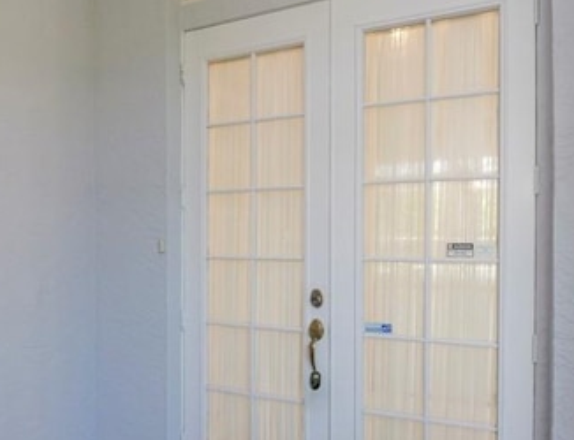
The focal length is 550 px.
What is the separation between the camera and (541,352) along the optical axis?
2.25 metres

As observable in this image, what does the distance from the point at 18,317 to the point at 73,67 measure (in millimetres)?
1366

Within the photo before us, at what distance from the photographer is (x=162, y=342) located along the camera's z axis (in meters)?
2.83

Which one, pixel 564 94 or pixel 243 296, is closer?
pixel 564 94

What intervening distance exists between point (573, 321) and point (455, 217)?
0.57 metres

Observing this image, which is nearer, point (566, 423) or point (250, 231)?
point (566, 423)

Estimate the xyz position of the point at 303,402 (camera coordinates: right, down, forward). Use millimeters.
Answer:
(69, 874, 2618)

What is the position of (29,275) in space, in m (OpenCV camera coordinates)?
(-1.29, 0.28, 2.58)

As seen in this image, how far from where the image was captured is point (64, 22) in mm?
2834

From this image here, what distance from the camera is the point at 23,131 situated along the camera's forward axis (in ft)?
8.45

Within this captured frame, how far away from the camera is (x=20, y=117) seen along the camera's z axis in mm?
2556

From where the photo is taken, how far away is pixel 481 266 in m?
2.36

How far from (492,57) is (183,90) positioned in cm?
146

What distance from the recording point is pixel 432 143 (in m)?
2.42

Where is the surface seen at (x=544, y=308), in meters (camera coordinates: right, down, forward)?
(0.97, 0.35, 2.23)

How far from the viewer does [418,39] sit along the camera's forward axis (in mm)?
2469

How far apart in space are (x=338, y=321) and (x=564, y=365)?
0.88 m

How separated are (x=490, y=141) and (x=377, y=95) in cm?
51

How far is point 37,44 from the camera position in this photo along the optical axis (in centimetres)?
267

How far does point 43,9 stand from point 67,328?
1.67m
